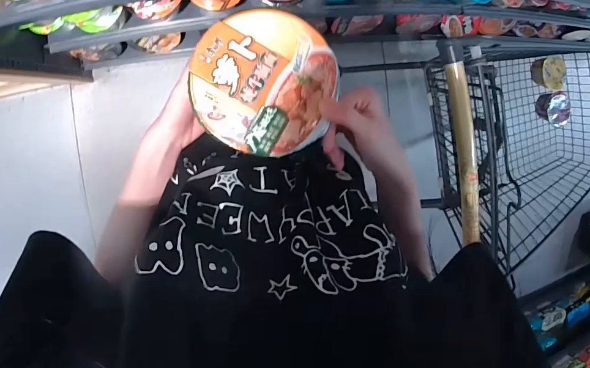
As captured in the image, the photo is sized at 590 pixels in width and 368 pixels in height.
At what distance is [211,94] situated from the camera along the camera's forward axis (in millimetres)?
311

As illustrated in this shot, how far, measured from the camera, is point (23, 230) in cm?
118.5

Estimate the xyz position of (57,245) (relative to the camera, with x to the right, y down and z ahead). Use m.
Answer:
(-0.213, 0.062, 0.292)

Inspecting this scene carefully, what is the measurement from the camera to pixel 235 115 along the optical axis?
31.8 centimetres

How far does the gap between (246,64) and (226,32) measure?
3.5cm

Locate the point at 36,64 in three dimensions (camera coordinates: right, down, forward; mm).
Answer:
(-643, -295, 748)

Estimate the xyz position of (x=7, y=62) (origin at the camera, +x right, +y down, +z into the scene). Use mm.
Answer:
(-635, -264, 625)

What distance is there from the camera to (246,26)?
314mm

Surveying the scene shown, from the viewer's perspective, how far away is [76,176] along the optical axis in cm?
120.5

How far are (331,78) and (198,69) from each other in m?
0.119

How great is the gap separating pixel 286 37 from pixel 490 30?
1.268m

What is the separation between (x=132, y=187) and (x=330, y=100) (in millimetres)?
229

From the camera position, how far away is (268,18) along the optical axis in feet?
1.035

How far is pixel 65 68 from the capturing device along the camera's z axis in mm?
942

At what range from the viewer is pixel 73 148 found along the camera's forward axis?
3.888ft

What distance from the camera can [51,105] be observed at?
113.1cm
